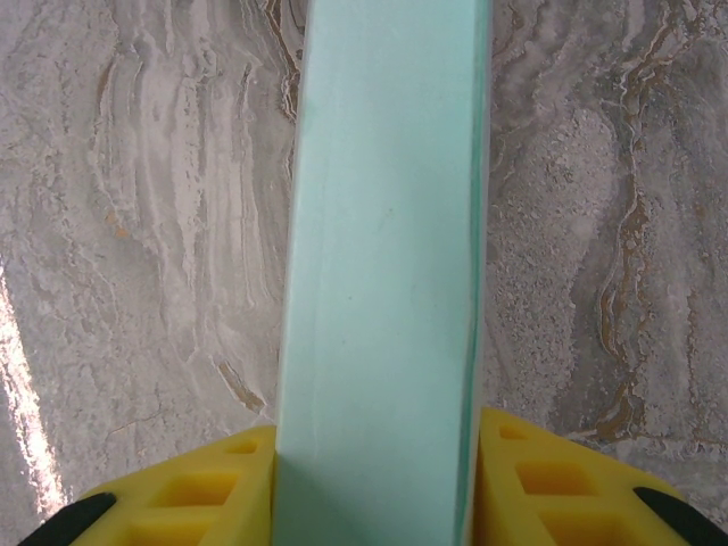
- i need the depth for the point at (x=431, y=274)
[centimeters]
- Around 8.2 cm
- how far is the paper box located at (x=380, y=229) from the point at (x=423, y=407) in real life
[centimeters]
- Around 3.3 cm
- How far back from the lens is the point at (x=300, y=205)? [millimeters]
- Around 86 mm
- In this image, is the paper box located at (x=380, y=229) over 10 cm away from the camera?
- No
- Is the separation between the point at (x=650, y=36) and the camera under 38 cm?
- Yes
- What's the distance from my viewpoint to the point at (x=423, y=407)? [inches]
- Around 3.1 in
